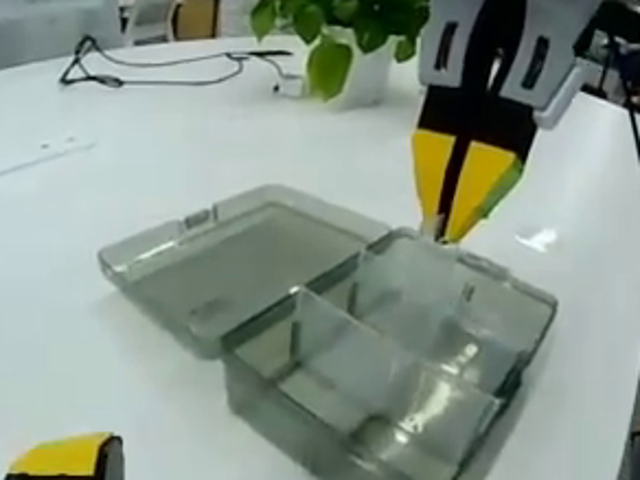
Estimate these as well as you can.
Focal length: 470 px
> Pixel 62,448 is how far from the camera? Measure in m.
Estimated at 0.085 m.
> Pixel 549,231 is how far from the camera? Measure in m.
Estimated at 0.433 m.
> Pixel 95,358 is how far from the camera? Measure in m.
Estimated at 0.232 m.
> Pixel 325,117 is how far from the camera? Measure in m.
Estimated at 0.656 m.
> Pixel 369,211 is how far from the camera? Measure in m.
Estimated at 0.420 m.
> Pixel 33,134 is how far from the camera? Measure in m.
Estimated at 0.495 m.
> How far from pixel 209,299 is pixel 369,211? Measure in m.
Around 0.210 m, point to point.
